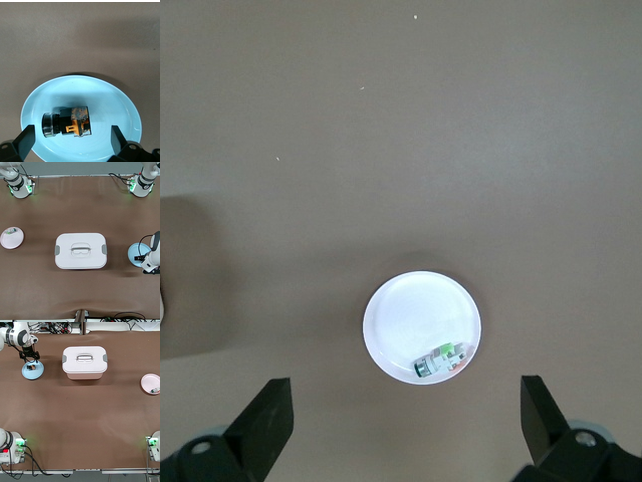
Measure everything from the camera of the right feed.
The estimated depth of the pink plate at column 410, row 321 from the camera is 0.618 metres.
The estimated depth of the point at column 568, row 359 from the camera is 0.605 metres.
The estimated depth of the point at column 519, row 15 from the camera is 0.550 metres.
